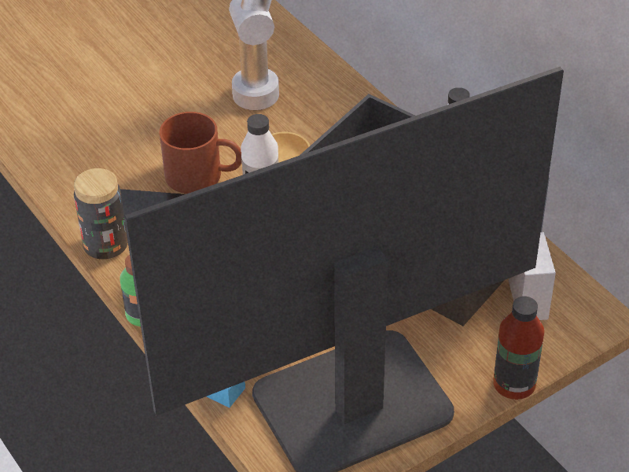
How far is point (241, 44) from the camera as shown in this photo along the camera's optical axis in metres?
2.132

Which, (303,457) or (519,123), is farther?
(303,457)

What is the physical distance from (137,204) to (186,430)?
2.462 feet

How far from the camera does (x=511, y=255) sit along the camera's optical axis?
1.734m

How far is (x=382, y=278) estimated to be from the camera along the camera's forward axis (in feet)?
5.256

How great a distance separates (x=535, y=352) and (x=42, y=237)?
1.561 m

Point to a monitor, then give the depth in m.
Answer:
(343, 270), 1.575 m

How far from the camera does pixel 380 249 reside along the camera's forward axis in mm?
1596

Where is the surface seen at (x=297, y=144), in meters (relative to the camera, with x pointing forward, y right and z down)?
(2.126, -0.025, -0.138)

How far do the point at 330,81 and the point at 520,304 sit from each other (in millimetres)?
667

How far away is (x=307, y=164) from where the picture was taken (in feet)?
4.794

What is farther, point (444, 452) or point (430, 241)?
point (444, 452)

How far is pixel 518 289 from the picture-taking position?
6.147ft

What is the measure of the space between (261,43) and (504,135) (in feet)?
2.085

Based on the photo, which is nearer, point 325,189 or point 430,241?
point 325,189

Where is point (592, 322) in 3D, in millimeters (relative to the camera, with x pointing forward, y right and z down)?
(1885, 371, 116)

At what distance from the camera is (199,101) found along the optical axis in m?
2.217

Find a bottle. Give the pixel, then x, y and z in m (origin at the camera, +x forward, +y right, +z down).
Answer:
(519,350), at (1.728, 0.250, 0.140)

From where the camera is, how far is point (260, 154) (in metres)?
1.954
